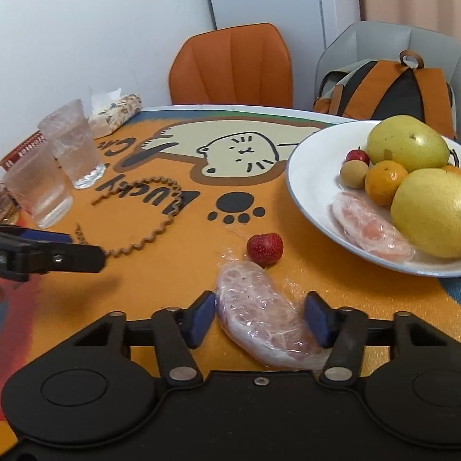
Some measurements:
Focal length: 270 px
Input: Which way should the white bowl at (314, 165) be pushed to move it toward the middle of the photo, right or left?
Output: left
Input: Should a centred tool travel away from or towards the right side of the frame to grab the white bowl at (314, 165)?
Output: towards
